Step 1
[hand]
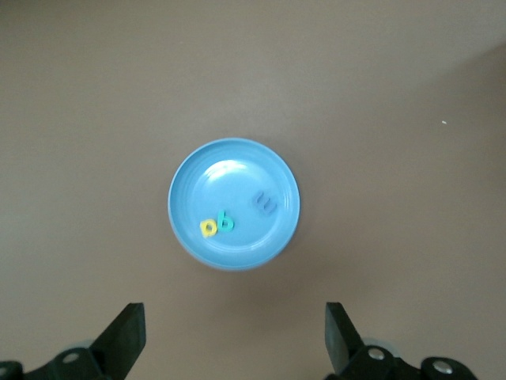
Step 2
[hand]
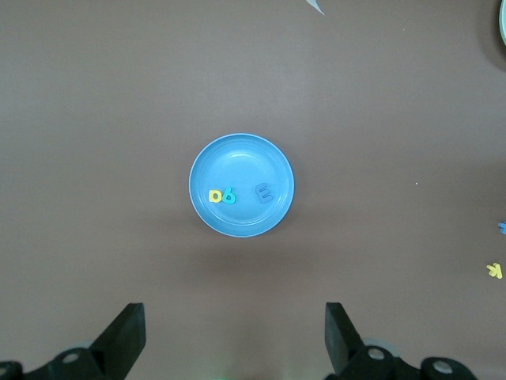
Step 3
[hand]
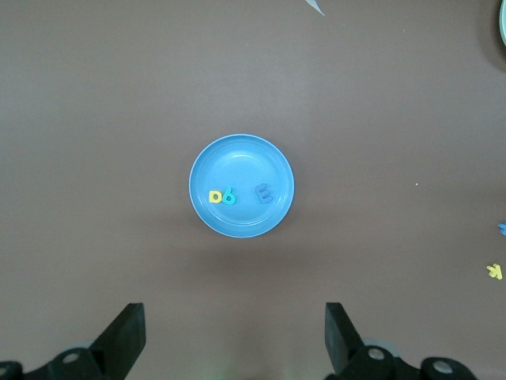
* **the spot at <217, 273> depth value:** 63.0 centimetres
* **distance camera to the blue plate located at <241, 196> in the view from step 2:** 59.7 centimetres
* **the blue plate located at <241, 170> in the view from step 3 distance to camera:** 59.0 centimetres
